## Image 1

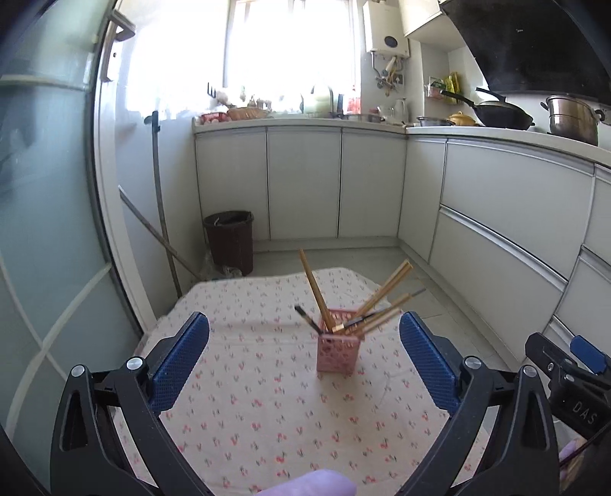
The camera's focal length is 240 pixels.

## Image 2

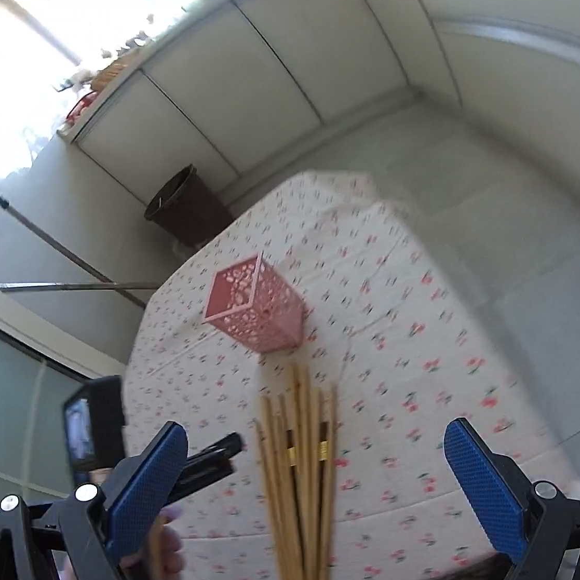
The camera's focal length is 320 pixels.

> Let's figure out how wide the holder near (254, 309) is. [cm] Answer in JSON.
{"value_cm": 12.9}
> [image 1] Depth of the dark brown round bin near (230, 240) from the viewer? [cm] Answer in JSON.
{"value_cm": 105.3}
